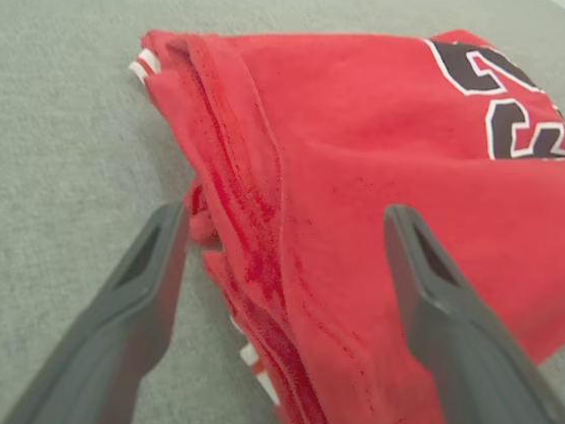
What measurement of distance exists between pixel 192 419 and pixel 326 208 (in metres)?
0.077

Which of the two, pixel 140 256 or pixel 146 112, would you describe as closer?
pixel 140 256

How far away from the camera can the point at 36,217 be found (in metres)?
0.166

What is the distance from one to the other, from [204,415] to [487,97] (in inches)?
7.41

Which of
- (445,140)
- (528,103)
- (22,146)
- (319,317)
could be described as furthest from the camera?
(528,103)

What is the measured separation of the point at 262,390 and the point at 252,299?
0.030 m

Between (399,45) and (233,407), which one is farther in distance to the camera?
(399,45)

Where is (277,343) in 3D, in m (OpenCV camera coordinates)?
(-0.001, 0.037, 0.141)

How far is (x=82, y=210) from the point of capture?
17.4 cm

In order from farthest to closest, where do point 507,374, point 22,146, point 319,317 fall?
point 22,146, point 319,317, point 507,374

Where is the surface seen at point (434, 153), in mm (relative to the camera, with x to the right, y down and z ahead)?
(64, -25, 210)

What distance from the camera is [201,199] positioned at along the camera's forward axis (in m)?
0.182

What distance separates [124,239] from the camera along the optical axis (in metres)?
0.170

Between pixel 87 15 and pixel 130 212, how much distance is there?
0.503ft

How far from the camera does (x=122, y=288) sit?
0.082m

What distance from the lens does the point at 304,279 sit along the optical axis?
0.147 metres

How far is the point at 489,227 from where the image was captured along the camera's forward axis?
0.178 meters

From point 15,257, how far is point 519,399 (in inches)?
5.76

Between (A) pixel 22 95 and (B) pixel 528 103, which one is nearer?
(A) pixel 22 95

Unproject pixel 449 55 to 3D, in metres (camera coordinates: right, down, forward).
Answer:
(0.082, -0.077, 0.244)

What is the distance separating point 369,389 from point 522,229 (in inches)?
3.53

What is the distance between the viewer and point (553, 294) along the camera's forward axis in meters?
0.169

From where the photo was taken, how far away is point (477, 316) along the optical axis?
80 millimetres
